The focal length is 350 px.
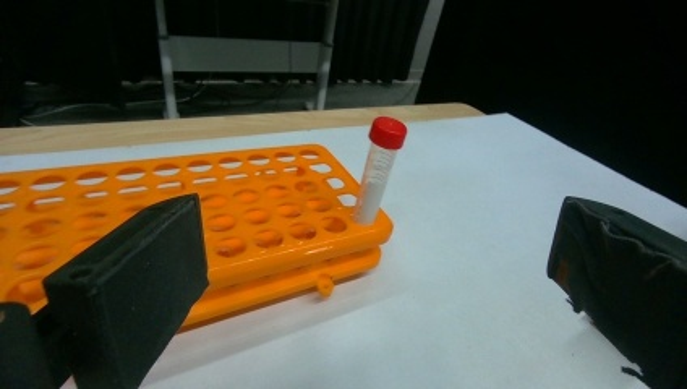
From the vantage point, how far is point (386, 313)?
0.24 m

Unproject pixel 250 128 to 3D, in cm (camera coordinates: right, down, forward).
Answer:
(-12.2, -8.7, 46.1)

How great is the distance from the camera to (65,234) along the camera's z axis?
191 mm

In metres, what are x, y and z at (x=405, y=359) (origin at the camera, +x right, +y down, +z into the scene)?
(0.038, 0.101, 0.216)

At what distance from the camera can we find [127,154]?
1.106ft

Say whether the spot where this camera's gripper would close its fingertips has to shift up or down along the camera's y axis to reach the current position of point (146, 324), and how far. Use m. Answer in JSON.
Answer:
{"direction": "down", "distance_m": 0.017}

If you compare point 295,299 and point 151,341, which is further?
point 295,299

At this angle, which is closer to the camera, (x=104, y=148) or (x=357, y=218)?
(x=357, y=218)

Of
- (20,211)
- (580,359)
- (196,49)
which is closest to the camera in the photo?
(20,211)

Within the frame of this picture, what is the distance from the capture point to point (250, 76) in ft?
7.02

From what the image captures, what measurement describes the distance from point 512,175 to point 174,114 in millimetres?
1555

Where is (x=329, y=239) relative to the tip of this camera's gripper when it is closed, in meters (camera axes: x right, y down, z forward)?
(-0.018, 0.020, 0.108)

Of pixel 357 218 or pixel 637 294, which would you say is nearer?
pixel 637 294

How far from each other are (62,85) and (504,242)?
190.1 centimetres

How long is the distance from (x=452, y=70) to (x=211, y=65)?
1.08 m

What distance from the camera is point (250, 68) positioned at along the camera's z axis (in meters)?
1.71

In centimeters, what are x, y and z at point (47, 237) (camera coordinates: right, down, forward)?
(-15.9, 2.3, 18.7)

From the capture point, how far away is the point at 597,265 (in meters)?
0.07

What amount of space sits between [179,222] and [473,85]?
1.44 metres

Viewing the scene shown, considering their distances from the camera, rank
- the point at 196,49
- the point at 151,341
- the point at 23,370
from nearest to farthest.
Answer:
1. the point at 23,370
2. the point at 151,341
3. the point at 196,49

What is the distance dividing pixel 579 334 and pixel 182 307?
11.20 inches

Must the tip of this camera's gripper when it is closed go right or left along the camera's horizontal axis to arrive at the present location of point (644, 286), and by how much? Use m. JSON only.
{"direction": "right", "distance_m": 0.042}

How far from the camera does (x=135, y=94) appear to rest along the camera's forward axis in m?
1.83

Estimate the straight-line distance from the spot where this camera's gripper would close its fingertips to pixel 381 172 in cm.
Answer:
10.5

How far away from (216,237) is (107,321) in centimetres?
15.4

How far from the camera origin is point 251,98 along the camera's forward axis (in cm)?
201.9

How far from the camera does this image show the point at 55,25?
53.36 inches
